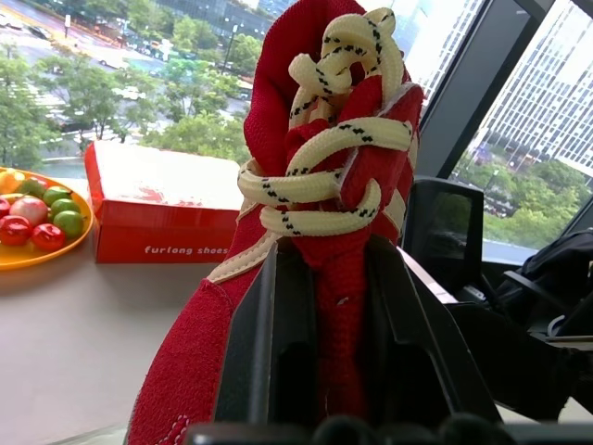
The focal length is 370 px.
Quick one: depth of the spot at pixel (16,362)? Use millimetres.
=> 287 millimetres
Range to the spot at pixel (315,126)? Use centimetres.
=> 8.4 centimetres
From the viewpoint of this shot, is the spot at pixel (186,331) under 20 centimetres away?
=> yes
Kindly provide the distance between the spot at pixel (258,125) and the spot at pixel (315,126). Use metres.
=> 0.022 metres
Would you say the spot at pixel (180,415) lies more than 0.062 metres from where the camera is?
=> yes
